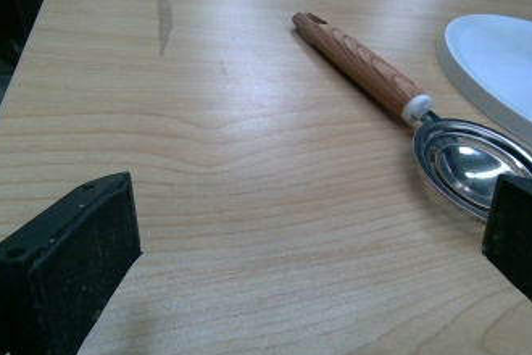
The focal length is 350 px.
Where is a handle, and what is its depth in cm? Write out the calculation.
Location: (390, 87)
Opposite edges: (351, 77), (370, 51)
Span in the image = sqrt((370 - 351)^2 + (77 - 51)^2) = 32 px
Physical span ≈ 1.9 cm
Depth = focal length * physical span / span in the image = 350 * 1.9 / 32 = 20.8 cm
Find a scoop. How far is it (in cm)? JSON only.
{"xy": [465, 152], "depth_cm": 17.5}
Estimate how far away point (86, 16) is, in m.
0.220
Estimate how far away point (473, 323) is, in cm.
12.8
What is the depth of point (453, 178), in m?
0.165
